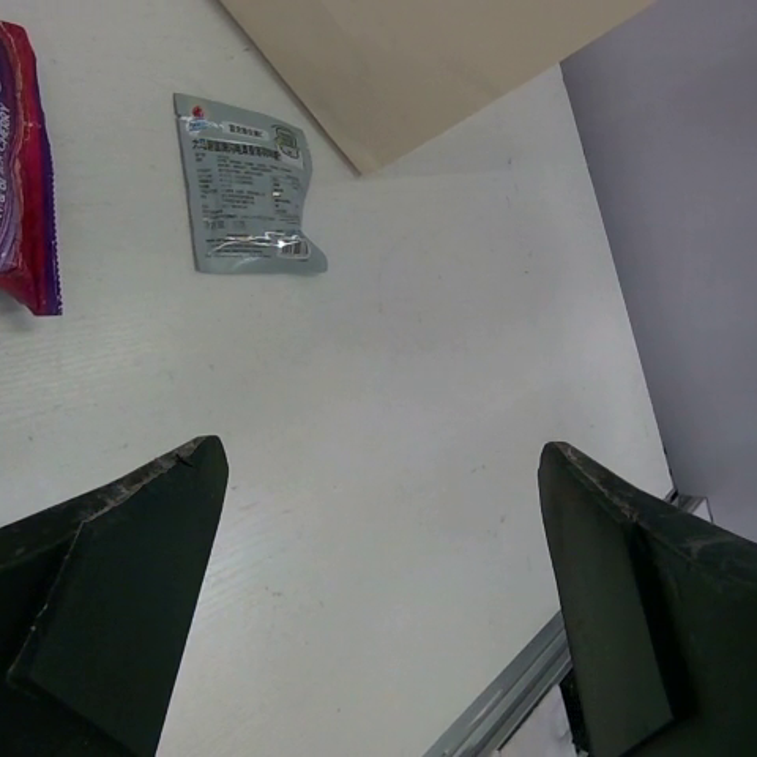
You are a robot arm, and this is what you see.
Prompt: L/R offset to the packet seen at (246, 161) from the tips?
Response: 93 mm left

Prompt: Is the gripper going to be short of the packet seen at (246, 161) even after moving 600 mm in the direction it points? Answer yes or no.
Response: No

